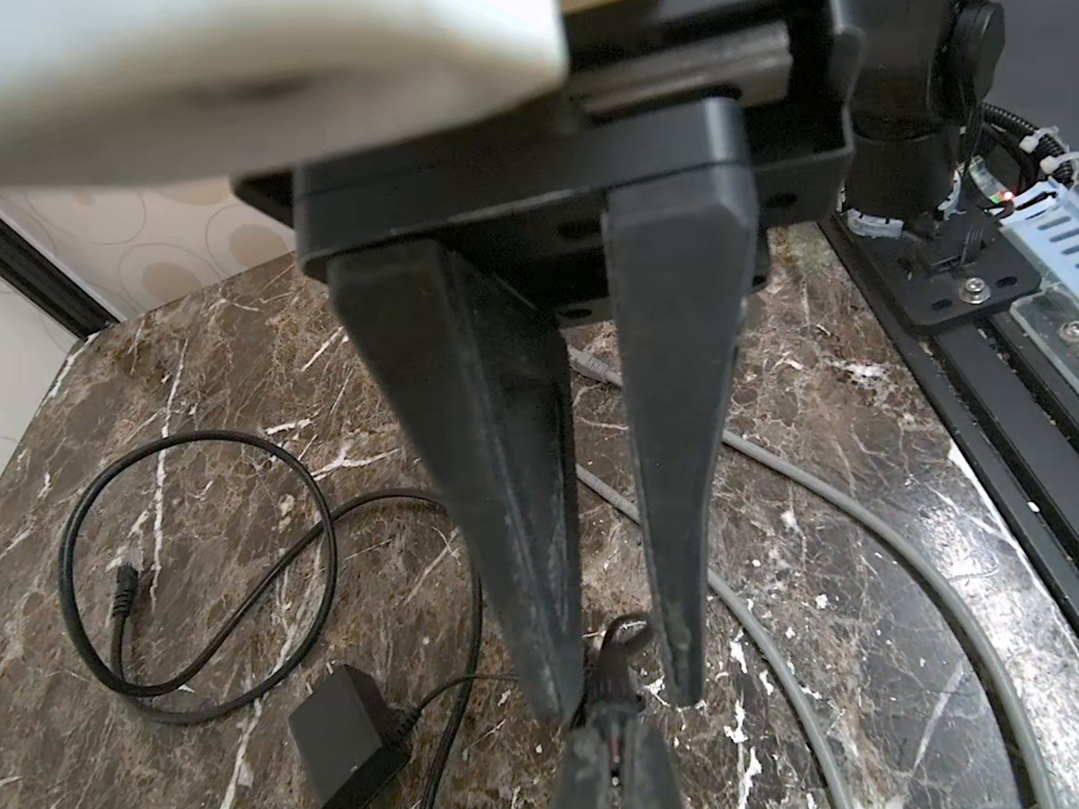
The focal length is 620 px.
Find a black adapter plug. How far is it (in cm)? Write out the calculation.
Pixel: (347, 730)
Edges: (301, 703), (388, 780)
Span in the image = sqrt((388 - 301)^2 + (780 - 703)^2) = 116 px
Actual span ≈ 5.8 cm
Distance = focal length * actual span / span in the image = 620 * 5.8 / 116 = 31.0 cm
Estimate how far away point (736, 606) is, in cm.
28.6
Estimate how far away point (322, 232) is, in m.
0.092
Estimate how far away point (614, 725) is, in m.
0.092
